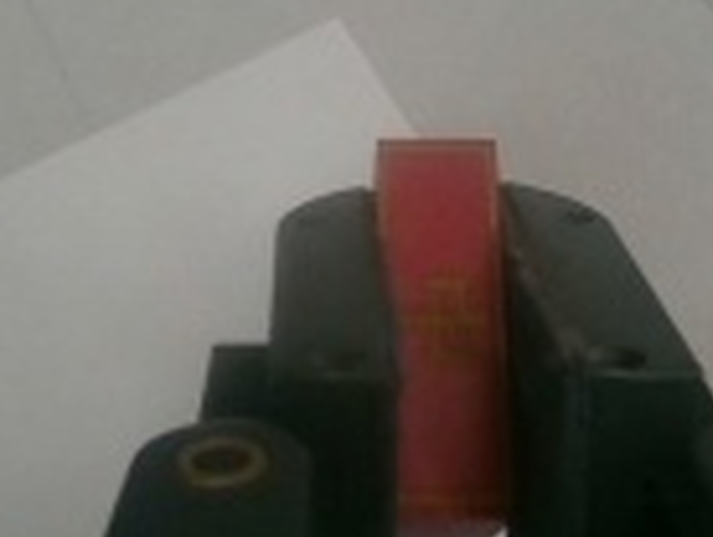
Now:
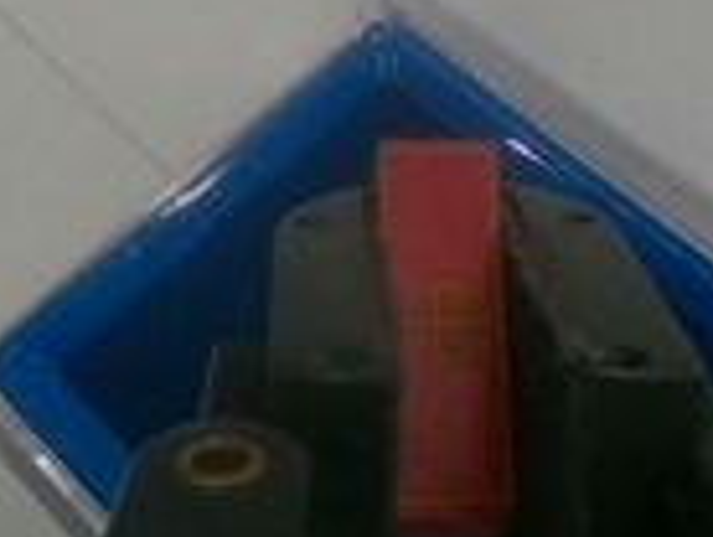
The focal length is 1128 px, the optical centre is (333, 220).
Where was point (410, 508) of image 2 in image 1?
on the gripper
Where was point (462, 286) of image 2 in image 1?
moved
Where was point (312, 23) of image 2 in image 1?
out of view
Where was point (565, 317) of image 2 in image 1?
on the gripper
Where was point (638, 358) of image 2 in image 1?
on the gripper
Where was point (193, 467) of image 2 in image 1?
on the gripper
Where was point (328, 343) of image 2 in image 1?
on the gripper
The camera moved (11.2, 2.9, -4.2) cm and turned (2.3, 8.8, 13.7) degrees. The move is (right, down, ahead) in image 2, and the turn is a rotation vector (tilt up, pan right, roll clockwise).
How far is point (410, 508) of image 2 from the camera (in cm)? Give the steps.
Match in image 1: it moves with the camera, so can't triangulate
Depth by eye ~ 8.9 cm
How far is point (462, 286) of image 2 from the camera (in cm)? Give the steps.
Match in image 1: it moved, so can't triangulate
Depth by eye ~ 9.8 cm
